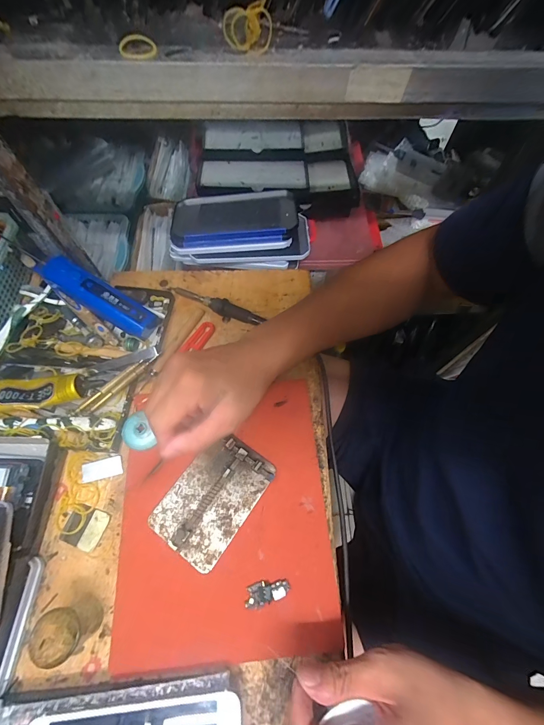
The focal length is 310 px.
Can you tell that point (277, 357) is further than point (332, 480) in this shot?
No

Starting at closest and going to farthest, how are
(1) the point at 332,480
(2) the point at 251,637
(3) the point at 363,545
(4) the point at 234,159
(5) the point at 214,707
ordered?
(5) the point at 214,707, (2) the point at 251,637, (1) the point at 332,480, (3) the point at 363,545, (4) the point at 234,159

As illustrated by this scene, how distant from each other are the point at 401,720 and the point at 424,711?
0.02 metres

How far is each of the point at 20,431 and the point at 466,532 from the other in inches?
18.40

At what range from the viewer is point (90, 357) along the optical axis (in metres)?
0.38

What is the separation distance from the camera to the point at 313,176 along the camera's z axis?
0.53 meters

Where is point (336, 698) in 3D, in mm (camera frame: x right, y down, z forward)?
(46, 235, 212)

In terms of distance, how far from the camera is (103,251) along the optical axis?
23.09 inches

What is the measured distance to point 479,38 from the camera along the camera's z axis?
10.29 inches

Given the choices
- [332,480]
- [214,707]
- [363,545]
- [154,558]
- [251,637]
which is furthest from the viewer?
[363,545]

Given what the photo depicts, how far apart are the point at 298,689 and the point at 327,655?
6.7 centimetres

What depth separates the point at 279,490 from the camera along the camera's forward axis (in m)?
0.32

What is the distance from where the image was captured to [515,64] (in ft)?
0.79

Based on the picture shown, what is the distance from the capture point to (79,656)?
273mm

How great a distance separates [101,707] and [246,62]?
1.668 feet

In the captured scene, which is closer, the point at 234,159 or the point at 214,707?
the point at 214,707

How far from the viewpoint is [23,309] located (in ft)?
1.26

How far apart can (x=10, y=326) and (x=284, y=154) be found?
48.1 cm

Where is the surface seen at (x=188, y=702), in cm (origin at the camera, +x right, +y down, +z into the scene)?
(-6.4, 26.3, 23.7)

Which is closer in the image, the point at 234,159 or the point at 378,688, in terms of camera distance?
the point at 378,688

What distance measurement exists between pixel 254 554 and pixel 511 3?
0.51 m

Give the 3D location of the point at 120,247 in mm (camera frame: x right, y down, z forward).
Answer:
(-285, -216, 598)

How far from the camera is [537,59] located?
241 millimetres
